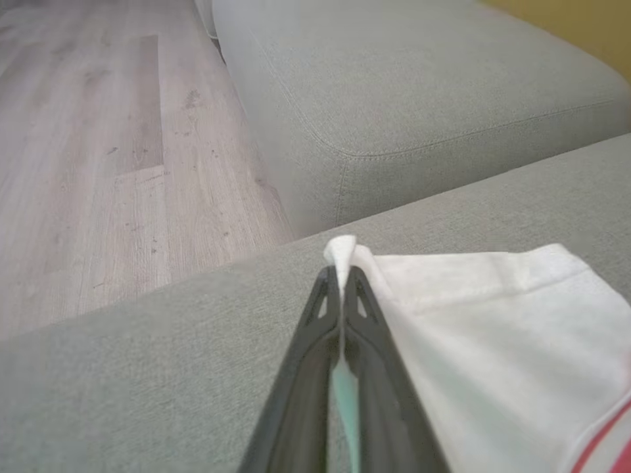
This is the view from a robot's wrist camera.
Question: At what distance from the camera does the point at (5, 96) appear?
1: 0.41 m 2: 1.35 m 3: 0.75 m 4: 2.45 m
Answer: 2: 1.35 m

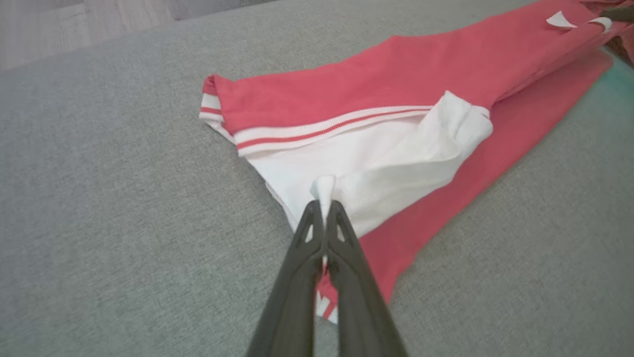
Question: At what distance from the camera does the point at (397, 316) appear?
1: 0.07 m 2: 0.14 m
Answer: 2: 0.14 m

